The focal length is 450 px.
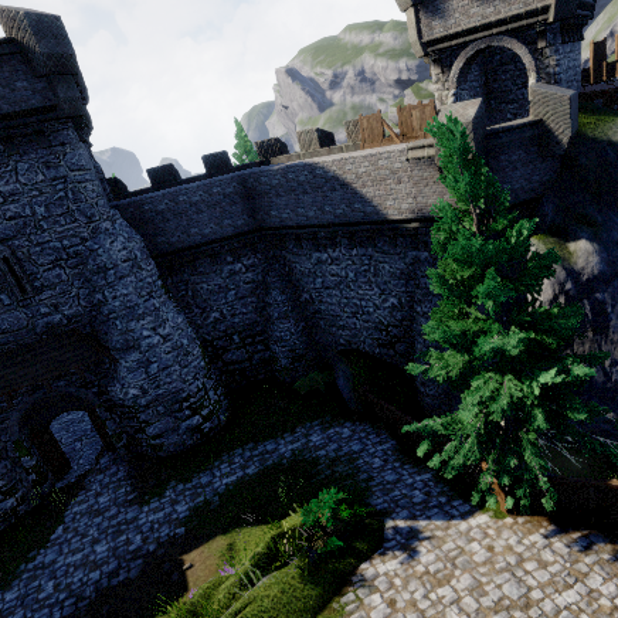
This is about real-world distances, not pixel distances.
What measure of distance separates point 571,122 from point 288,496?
51.4 ft

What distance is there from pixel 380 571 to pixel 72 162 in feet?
56.3

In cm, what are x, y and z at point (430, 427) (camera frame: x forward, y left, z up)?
(1160, -321, -306)

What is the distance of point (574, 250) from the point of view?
1406cm

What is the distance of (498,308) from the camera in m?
10.9

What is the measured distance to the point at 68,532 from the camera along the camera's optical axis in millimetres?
18426

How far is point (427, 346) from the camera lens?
58.5 ft

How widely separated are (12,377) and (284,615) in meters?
14.1

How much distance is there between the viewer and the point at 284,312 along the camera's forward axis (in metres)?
22.8

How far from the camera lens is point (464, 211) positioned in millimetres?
11166

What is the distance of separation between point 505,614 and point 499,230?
8429 millimetres

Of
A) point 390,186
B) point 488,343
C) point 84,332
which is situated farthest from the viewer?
point 84,332

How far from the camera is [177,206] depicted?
20891 millimetres

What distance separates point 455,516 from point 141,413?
46.2 feet

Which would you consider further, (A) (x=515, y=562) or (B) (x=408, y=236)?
(B) (x=408, y=236)

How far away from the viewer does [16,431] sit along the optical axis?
19807 millimetres

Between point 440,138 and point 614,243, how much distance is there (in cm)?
813

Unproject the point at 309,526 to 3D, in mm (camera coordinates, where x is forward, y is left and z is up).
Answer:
(11771, -101, -5507)

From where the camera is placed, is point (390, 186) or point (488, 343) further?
point (390, 186)

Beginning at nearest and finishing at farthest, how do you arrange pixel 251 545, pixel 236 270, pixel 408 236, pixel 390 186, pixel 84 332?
pixel 251 545
pixel 390 186
pixel 408 236
pixel 84 332
pixel 236 270

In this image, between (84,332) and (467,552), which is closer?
(467,552)

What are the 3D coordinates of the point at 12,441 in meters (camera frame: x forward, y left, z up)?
(19.89, 11.71, -5.26)

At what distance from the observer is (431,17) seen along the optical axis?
16634 mm
